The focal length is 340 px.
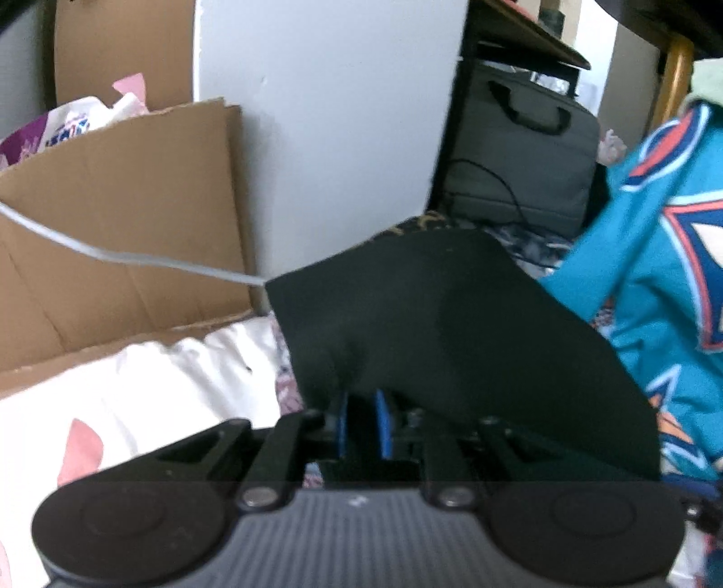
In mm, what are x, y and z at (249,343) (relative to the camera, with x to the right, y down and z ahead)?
(-100, 22, 286)

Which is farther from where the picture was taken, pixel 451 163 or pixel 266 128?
pixel 451 163

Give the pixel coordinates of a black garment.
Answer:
[452, 326]

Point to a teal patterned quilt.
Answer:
(654, 249)

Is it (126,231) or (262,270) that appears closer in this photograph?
(126,231)

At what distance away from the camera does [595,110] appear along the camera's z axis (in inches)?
45.01

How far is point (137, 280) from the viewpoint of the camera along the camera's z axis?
243mm

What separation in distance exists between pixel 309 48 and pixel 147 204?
170mm

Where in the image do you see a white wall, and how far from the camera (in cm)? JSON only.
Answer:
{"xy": [326, 135], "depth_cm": 25.3}

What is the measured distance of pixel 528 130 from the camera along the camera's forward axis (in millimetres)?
459

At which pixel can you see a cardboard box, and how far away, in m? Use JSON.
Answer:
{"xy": [121, 217], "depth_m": 0.200}

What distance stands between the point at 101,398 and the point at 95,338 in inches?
3.13

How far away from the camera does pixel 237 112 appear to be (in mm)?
197

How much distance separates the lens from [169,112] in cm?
17.0

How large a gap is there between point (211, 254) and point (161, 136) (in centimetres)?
10.8

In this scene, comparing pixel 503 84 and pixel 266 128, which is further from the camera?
pixel 503 84

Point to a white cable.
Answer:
[113,256]

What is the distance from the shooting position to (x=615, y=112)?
110.5cm

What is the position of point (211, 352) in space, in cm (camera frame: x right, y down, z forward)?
(-12.7, 2.8, 26.4)

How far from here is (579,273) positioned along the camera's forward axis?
0.273 metres

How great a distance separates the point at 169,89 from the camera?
1.178ft

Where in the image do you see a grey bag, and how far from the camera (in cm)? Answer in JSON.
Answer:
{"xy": [519, 153], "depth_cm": 48.2}

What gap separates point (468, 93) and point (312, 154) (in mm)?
355
